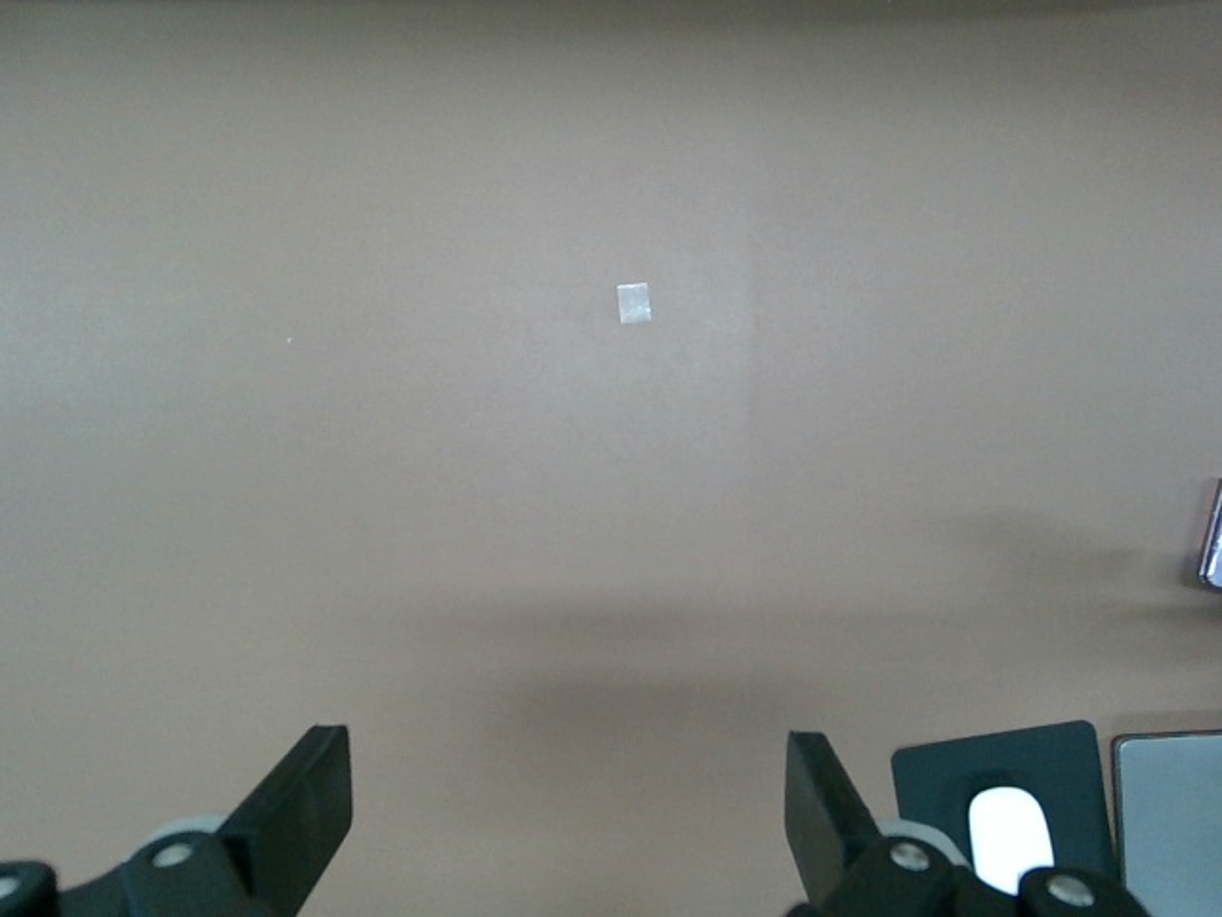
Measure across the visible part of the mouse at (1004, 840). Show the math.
Real size ≈ 5.8 cm
Endpoints: (972, 844), (1048, 835)
Size in the image = √((1048 - 972)² + (844 - 835)²) = 77 px
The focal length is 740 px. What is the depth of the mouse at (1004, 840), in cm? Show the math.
Distance = focal length × real size / size in the image = 740 × 5.8 / 77 = 55.7 cm
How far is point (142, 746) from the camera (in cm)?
61.3
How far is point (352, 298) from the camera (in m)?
0.59
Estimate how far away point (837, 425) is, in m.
0.58
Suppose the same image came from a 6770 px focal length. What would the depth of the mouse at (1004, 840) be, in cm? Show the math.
Distance = focal length × real size / size in the image = 6770 × 5.8 / 77 = 509.9 cm
